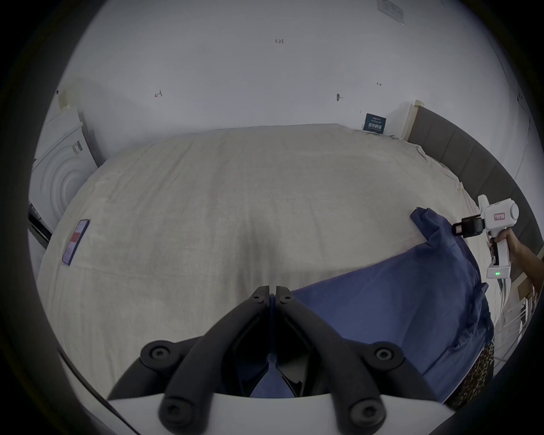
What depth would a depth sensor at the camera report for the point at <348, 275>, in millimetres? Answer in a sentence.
It's roughly 212 mm from the lens.
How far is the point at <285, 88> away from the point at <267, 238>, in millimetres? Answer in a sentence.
It comes to 797 mm.
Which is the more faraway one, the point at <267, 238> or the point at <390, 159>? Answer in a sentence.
The point at <390, 159> is the farther one.
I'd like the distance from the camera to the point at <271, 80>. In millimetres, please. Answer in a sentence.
It's about 609 mm away.
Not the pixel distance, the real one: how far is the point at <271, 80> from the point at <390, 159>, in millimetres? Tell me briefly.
Best guess: 670 mm.
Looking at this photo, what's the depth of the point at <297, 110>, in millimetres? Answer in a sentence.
I'd estimate 740 mm.
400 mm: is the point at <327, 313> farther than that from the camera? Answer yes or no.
no
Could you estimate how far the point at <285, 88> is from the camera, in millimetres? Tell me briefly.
Looks like 647 mm.
